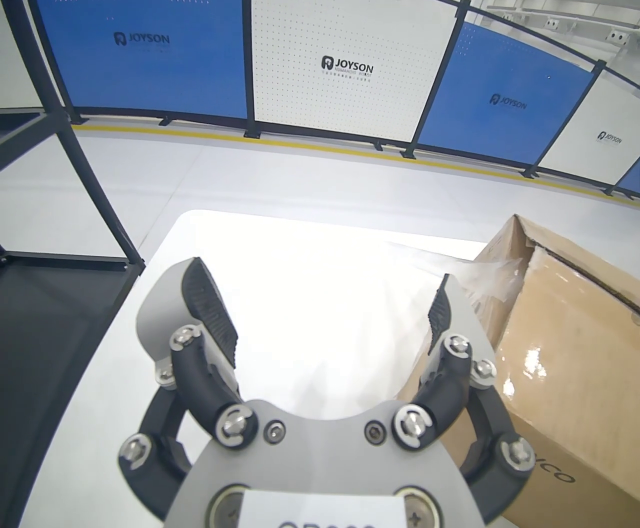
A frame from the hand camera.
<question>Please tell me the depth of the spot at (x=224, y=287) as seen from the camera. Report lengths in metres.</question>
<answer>0.337 metres</answer>
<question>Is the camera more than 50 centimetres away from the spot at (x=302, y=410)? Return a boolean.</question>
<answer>false</answer>
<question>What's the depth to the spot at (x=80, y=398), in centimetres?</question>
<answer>22.4 centimetres</answer>
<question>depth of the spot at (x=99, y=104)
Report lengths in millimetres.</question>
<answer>1758 millimetres</answer>
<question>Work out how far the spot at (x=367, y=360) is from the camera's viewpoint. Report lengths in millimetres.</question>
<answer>300 millimetres</answer>
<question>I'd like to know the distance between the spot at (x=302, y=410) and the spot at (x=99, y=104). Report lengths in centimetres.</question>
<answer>275.2 centimetres</answer>
